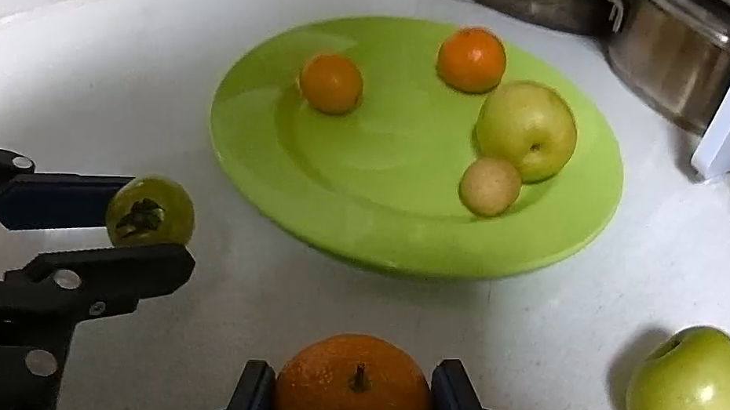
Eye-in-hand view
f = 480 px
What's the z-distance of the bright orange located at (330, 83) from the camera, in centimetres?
24.0 centimetres
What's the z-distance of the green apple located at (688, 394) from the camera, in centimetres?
12.4 centimetres
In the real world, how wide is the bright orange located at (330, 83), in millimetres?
34 millimetres
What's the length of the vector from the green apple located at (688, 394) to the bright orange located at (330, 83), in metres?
0.213 metres
